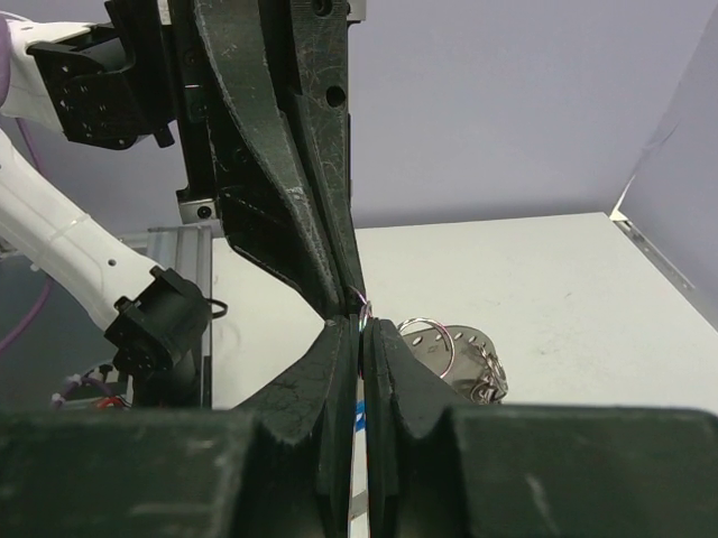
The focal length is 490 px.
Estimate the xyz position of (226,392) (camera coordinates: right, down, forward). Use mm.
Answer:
(-150, 140, 552)

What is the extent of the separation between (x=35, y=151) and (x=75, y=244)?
284 millimetres

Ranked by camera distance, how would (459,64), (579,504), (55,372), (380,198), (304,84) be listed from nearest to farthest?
(579,504) < (304,84) < (55,372) < (459,64) < (380,198)

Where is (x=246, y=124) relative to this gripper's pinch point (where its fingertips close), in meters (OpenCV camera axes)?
(-0.037, -0.065, 0.010)

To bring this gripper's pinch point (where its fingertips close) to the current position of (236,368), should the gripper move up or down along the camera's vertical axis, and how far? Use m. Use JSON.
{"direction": "down", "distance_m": 0.099}

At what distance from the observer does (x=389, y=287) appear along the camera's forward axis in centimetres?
70.1

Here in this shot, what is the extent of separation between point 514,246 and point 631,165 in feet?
0.924

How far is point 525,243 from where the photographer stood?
810 mm

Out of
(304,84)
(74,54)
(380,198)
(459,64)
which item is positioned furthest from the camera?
(380,198)

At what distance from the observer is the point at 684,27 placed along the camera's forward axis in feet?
2.278

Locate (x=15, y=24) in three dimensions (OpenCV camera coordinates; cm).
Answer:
(-21.8, -15.5, 30.9)

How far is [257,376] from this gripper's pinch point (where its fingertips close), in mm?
452

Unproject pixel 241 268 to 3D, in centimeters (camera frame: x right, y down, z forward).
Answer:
(-16.9, -0.1, 70.8)

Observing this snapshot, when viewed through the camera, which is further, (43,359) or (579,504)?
(43,359)

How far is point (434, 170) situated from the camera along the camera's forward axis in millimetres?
776

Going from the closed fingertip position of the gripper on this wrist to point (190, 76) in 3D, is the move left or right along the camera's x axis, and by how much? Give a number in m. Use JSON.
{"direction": "left", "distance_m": 0.062}

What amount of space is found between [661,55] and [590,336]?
0.442 meters

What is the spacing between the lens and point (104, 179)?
67.3cm

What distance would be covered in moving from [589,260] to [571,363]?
240 mm

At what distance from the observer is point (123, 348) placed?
450 millimetres

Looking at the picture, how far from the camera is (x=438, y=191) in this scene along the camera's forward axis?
806 mm

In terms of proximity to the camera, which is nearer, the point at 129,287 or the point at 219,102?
the point at 219,102

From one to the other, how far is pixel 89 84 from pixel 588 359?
24.34 inches

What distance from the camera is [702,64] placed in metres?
0.717

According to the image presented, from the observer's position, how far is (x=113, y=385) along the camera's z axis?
53.3 cm

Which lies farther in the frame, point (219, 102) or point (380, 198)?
point (380, 198)

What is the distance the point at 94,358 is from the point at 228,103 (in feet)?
1.679
